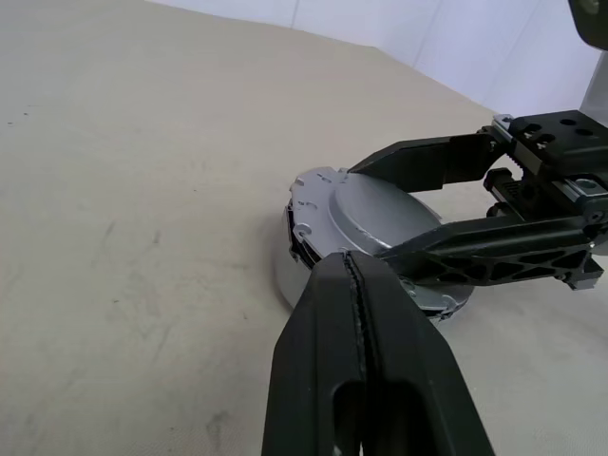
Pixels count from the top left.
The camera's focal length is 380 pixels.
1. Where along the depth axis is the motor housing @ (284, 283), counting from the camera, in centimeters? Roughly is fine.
About 16 centimeters.
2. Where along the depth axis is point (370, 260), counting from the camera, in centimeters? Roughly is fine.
About 9 centimeters.
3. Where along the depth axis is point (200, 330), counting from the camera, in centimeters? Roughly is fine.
About 14 centimeters.
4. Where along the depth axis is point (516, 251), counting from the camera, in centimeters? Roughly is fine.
About 13 centimeters.
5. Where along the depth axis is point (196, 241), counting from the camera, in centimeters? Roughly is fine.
About 18 centimeters.
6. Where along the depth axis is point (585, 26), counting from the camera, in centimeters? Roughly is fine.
About 13 centimeters.
